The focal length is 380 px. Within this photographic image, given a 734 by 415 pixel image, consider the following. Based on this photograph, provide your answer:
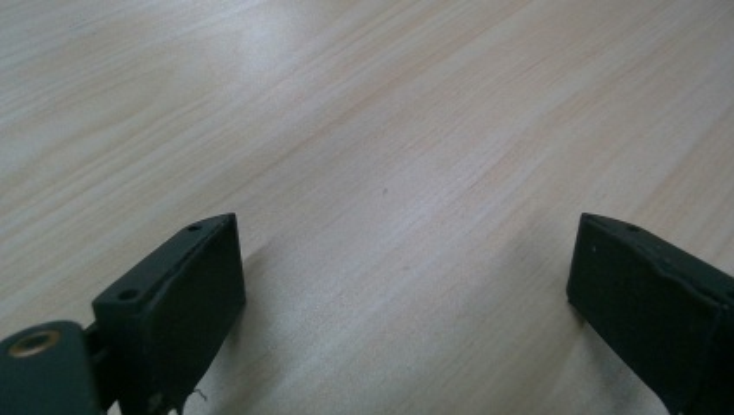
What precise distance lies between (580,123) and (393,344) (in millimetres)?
102

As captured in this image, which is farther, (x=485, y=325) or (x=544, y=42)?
(x=544, y=42)

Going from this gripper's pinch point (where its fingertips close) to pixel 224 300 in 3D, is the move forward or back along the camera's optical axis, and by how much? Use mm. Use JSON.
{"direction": "back", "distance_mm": 31}

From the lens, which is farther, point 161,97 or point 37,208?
point 161,97

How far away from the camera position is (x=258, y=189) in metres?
0.122

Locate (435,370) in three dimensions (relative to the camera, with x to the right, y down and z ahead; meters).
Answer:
(0.018, 0.043, 0.098)

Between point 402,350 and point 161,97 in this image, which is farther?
point 161,97

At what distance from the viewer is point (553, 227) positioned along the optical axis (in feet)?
0.380

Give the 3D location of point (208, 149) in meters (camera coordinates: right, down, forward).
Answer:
(-0.054, -0.020, 0.128)

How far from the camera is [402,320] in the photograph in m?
0.104

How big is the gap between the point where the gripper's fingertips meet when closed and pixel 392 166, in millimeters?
24

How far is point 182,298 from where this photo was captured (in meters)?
0.066

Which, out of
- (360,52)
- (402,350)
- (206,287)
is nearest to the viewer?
(206,287)

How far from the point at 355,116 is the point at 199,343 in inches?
3.58

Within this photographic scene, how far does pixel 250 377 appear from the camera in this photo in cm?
9.7

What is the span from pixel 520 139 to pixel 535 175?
0.015 meters

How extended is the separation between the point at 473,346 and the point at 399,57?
0.356 ft

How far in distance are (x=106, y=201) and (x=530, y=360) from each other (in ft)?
0.442

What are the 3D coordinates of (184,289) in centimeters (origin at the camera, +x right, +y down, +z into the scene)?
(-3.2, 1.4, 6.6)

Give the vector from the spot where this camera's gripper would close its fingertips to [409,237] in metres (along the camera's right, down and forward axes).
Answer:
(0.003, 0.002, 0.001)

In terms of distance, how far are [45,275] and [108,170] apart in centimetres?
3.7

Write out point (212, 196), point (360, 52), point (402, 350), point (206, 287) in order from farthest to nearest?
point (360, 52) > point (212, 196) > point (402, 350) > point (206, 287)

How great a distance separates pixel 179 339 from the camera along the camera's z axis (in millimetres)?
64

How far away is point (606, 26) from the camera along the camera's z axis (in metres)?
0.156

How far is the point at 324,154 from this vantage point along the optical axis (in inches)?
5.03

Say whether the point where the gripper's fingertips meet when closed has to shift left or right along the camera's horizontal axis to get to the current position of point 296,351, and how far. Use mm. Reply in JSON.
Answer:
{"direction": "left", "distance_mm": 28}

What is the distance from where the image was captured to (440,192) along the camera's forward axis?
0.398 feet
